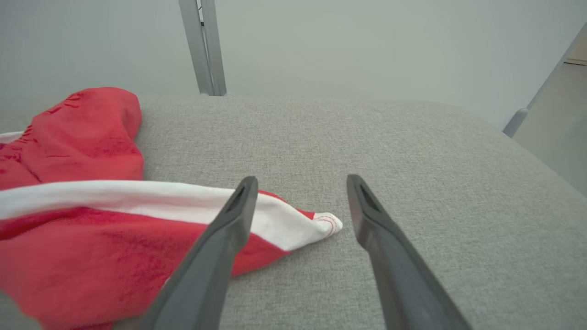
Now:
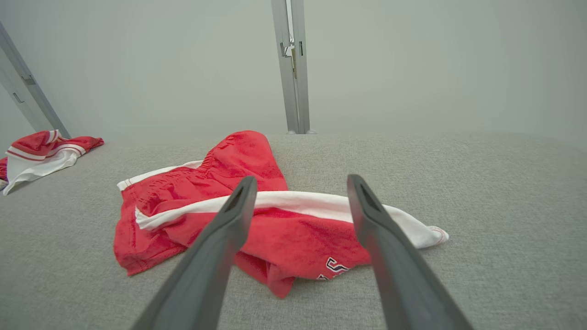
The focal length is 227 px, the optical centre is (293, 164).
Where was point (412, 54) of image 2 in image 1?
[336, 11]
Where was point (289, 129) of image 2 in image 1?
[201, 91]
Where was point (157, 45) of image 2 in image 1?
out of view
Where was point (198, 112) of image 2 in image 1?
[77, 67]
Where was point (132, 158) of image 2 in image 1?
out of view
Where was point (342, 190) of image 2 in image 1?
[228, 170]
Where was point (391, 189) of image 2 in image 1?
[289, 166]
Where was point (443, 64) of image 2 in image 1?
[367, 27]
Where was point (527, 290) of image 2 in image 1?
hidden
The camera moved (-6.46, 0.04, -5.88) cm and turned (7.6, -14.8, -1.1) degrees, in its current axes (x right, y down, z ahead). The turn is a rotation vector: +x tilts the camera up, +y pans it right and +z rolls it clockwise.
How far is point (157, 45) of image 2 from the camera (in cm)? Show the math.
Match in image 1: out of view, so can't triangulate
Depth ≈ 67.1 cm
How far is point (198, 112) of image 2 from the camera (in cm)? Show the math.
Match in image 1: (77, 67)
Lens distortion: too large to triangulate
Depth ≈ 77.3 cm
